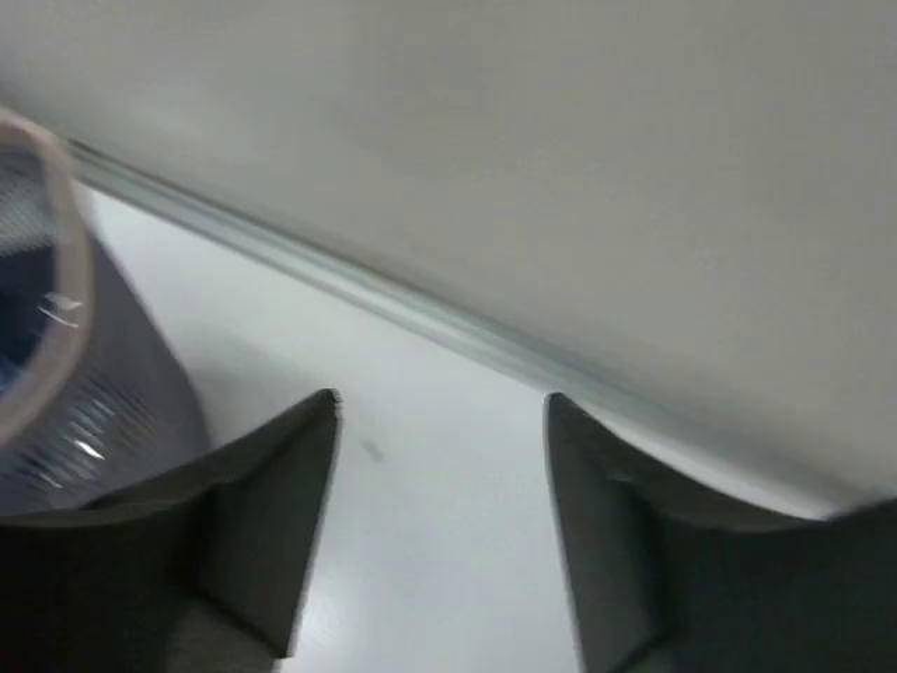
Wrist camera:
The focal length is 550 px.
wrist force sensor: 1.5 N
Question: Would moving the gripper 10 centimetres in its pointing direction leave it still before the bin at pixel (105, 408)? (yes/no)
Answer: No

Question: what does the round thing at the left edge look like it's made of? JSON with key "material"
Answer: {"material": "plastic"}

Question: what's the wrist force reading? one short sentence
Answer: The wrist force sensor reads 1.5 N.

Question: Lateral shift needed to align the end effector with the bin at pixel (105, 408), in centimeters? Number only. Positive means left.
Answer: +19.2

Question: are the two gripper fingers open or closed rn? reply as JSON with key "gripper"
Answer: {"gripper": "open"}

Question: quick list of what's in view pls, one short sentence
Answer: A dark round container with a paler rim, a white surface, a plain grey wall-like panel with a strip along its base, and two black gripper fingers.

